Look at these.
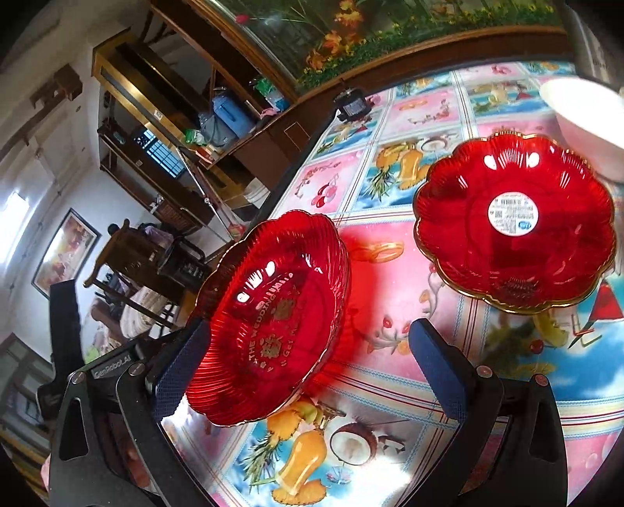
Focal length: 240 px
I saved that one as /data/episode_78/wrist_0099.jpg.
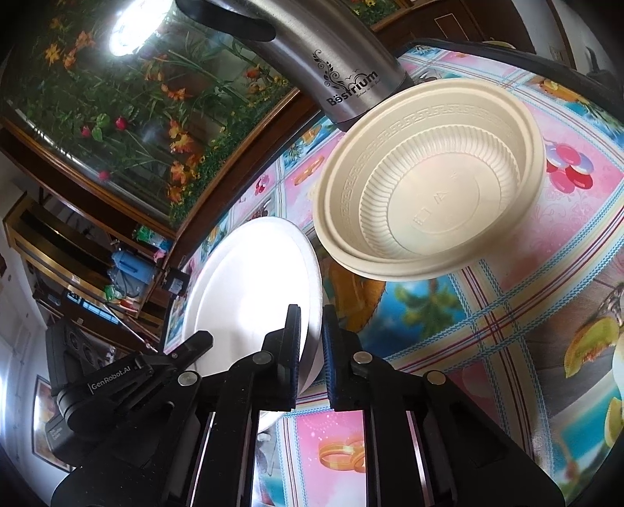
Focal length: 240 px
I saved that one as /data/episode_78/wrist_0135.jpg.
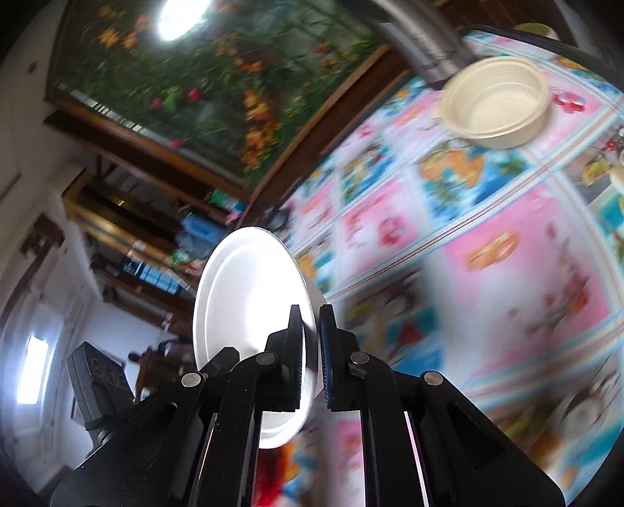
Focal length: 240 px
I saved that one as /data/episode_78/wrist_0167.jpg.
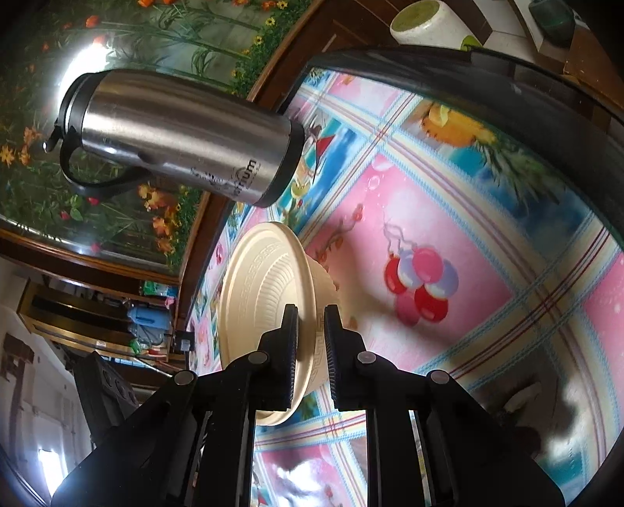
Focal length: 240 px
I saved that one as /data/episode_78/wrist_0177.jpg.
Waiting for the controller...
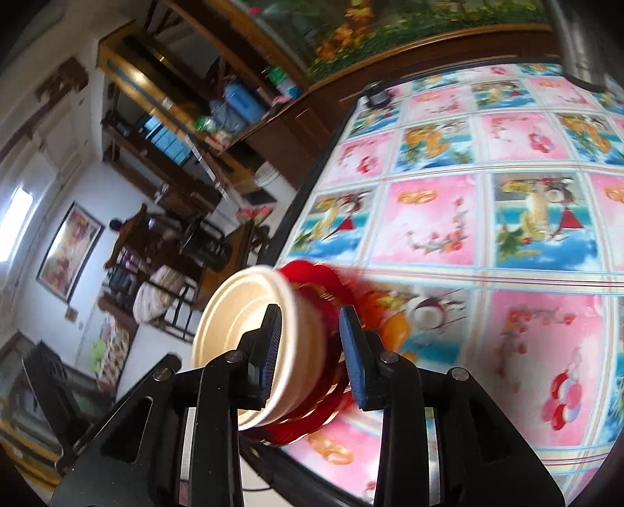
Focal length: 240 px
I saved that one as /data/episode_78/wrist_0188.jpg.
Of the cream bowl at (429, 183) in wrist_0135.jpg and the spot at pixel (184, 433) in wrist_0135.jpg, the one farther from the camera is the cream bowl at (429, 183) in wrist_0135.jpg.
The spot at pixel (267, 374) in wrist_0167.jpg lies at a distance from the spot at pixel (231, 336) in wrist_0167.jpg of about 14.1 centimetres.
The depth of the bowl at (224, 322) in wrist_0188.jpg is 24.0 centimetres.
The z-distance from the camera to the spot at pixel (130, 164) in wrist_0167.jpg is 124.2 centimetres.
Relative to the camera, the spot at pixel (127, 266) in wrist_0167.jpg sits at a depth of 308.6 centimetres.
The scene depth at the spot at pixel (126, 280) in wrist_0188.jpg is 322.9 centimetres.
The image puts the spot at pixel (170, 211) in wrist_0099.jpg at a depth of 346.3 centimetres.
